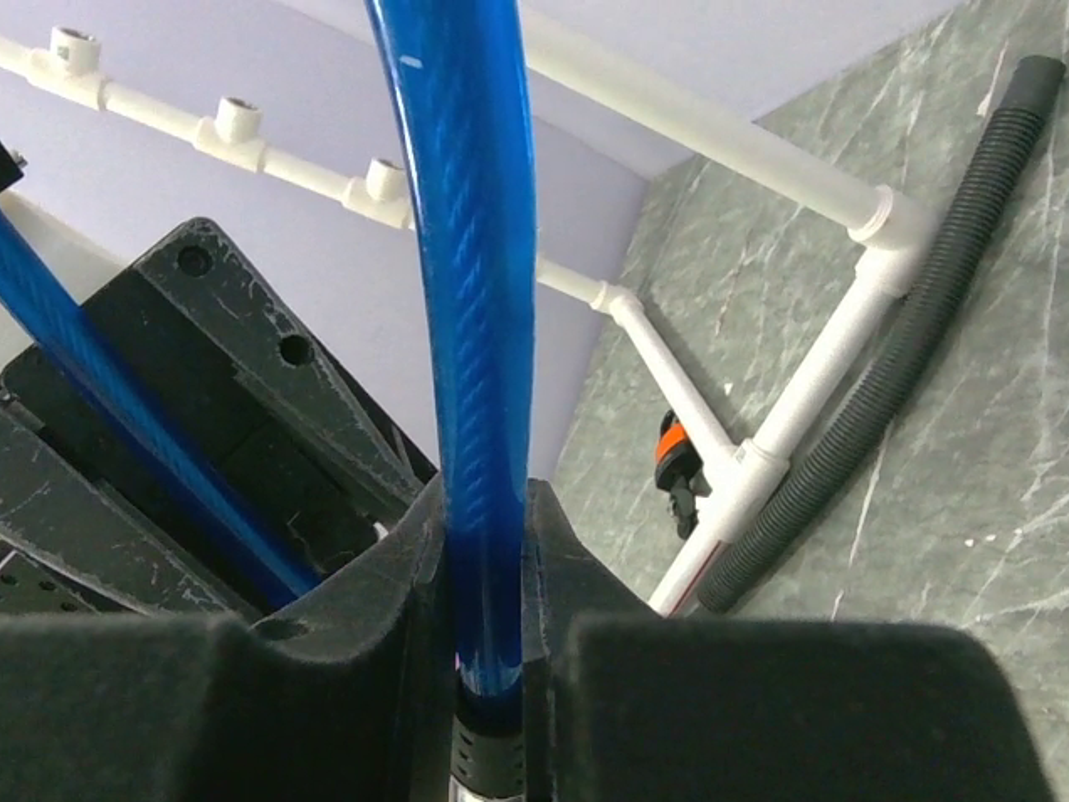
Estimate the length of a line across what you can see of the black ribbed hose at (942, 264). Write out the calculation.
Real span: about 35.6 cm
Edge pixels: (733, 606), (1063, 67)
Apparent span = sqrt((1063 - 733)^2 + (606 - 67)^2) = 632 px
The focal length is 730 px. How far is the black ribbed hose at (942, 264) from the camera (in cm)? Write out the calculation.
Distance = focal length * real span / apparent span = 730 * 35.6 / 632 = 41.1 cm
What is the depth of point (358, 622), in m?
0.07
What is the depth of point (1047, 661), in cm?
29.3
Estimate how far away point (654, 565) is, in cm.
60.1
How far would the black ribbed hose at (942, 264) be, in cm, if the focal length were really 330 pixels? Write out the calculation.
Distance = focal length * real span / apparent span = 330 * 35.6 / 632 = 18.6 cm
